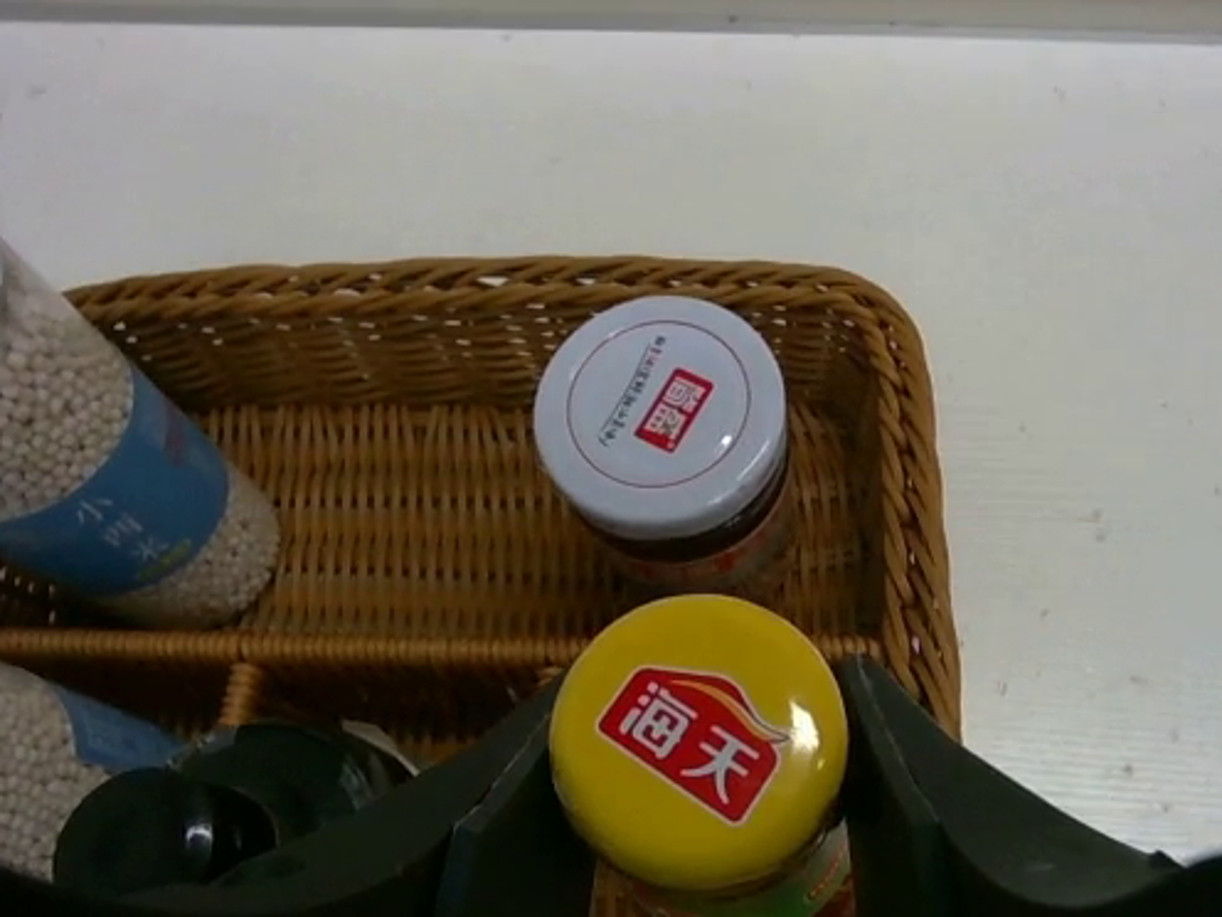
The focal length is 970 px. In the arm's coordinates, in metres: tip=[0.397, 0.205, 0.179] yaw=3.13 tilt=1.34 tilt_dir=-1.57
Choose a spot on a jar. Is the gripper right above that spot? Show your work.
Jar: at (661, 425)
Spot straight below the gripper: (723, 681)
Offset right in the picture: about -0.019 m
Offset up in the picture: about 0.081 m
Picture right, in the arm's axes = (cos(yaw), sin(yaw)) = (cos(3.13), sin(3.13)) = (-1.000, 0.012)
Picture up, in the arm's axes = (-sin(yaw), cos(yaw)) = (-0.012, -1.000)
Move = offset right * picture right + offset up * picture up = -0.019 * (-1.000, 0.012) + 0.081 * (-0.012, -1.000) = (0.018, -0.081) m
Goal = tip + move = (0.397, 0.205) + (0.018, -0.081) = (0.415, 0.124) m
Distance to move = sqrt(0.018^2 + (-0.081)^2) = 0.083 m
Lined up (within 0.02 m)? 0.083 >= 0.02, so no
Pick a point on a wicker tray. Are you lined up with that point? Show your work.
Wicker tray: at (365, 388)
Spot straight below the gripper: (723, 681)
Offset right in the picture: about -0.138 m
Offset up in the picture: about 0.156 m
Picture right, in the arm's axes = (cos(yaw), sin(yaw)) = (cos(3.13), sin(3.13)) = (-1.000, 0.012)
Picture up, in the arm's axes = (-sin(yaw), cos(yaw)) = (-0.012, -1.000)
Move = offset right * picture right + offset up * picture up = -0.138 * (-1.000, 0.012) + 0.156 * (-0.012, -1.000) = (0.136, -0.158) m
Goal = tip + move = (0.397, 0.205) + (0.136, -0.158) = (0.533, 0.047) m
Distance to move = sqrt(0.136^2 + (-0.158)^2) = 0.208 m
Lined up (within 0.02 m)? 0.208 >= 0.02, so no
